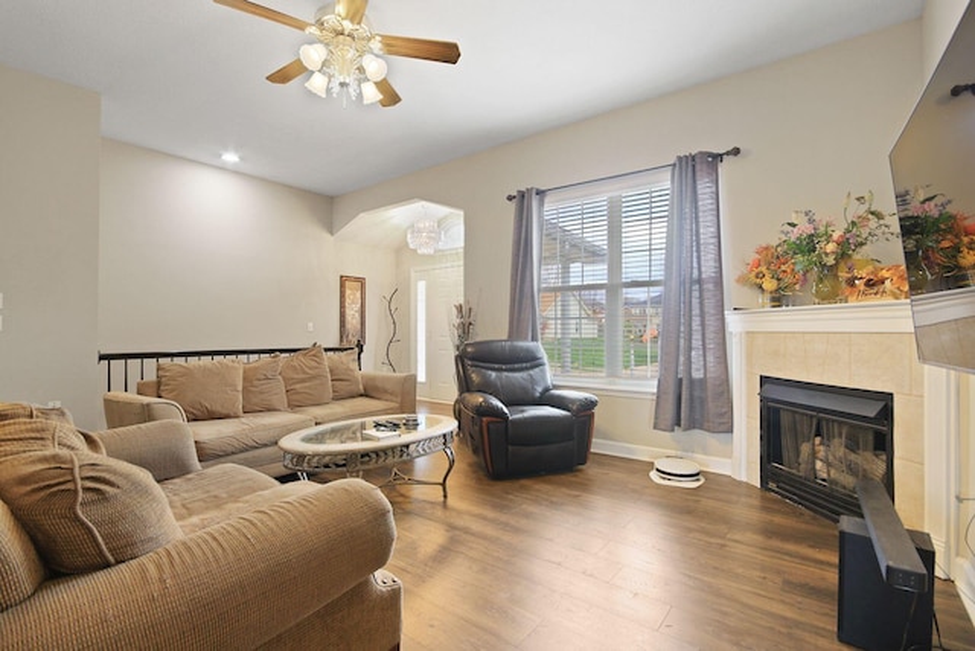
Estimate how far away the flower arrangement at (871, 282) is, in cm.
243.9
